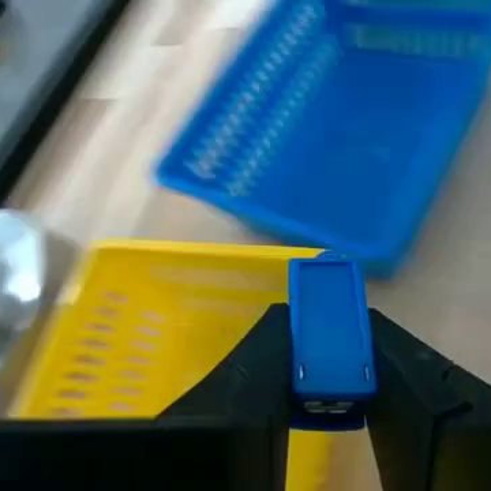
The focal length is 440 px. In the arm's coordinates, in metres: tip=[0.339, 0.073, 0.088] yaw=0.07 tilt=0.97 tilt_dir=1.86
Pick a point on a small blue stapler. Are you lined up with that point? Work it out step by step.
Small blue stapler: pixel (330, 328)
Going straight down, the gripper lands at: (325, 326)
Gap right in the picture ≈ 0.005 m
Gap up in the picture ≈ -0.009 m
Picture right, in the arm's axes = (cos(yaw), sin(yaw)) = (cos(0.07), sin(0.07)) = (0.998, 0.070)
Picture up, in the arm's axes = (-sin(yaw), cos(yaw)) = (-0.070, 0.998)
Move = gap right × picture right + gap up × picture up = 0.005 × (0.998, 0.070) + (-0.009) × (-0.070, 0.998) = (0.006, -0.009) m
Goal = tip + move = (0.339, 0.073) + (0.006, -0.009) = (0.345, 0.064) m
Length of the move = √(0.006² + (-0.009)²) = 0.011 m
Lined up (within 0.02 m)? 0.011 < 0.02, so yes
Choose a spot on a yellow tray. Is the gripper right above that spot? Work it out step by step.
Yellow tray: pixel (158, 328)
Going straight down, the gripper lands at: (325, 326)
Gap right in the picture ≈ -0.092 m
Gap up in the picture ≈ 0.040 m
Picture right, in the arm's axes = (cos(yaw), sin(yaw)) = (cos(0.07), sin(0.07)) = (0.998, 0.070)
Picture up, in the arm's axes = (-sin(yaw), cos(yaw)) = (-0.070, 0.998)
Move = gap right × picture right + gap up × picture up = -0.092 × (0.998, 0.070) + 0.040 × (-0.070, 0.998) = (-0.095, 0.033) m
Goal = tip + move = (0.339, 0.073) + (-0.095, 0.033) = (0.244, 0.106) m
Length of the move = √((-0.095)² + 0.033²) = 0.101 m
Lined up (within 0.02 m)? 0.101 ≥ 0.02, so no
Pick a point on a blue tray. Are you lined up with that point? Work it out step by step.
Blue tray: pixel (349, 123)
Going straight down, the gripper lands at: (325, 326)
Gap right in the picture ≈ 0.006 m
Gap up in the picture ≈ 0.144 m
Picture right, in the arm's axes = (cos(yaw), sin(yaw)) = (cos(0.07), sin(0.07)) = (0.998, 0.070)
Picture up, in the arm's axes = (-sin(yaw), cos(yaw)) = (-0.070, 0.998)
Move = gap right × picture right + gap up × picture up = 0.006 × (0.998, 0.070) + 0.144 × (-0.070, 0.998) = (-0.004, 0.144) m
Goal = tip + move = (0.339, 0.073) + (-0.004, 0.144) = (0.335, 0.217) m
Length of the move = √((-0.004)² + 0.144²) = 0.144 m
Lined up (within 0.02 m)? 0.144 ≥ 0.02, so no
